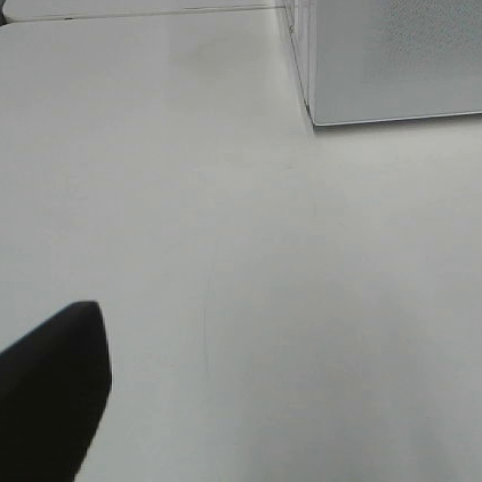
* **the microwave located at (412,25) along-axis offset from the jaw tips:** 375 mm
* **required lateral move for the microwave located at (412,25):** right
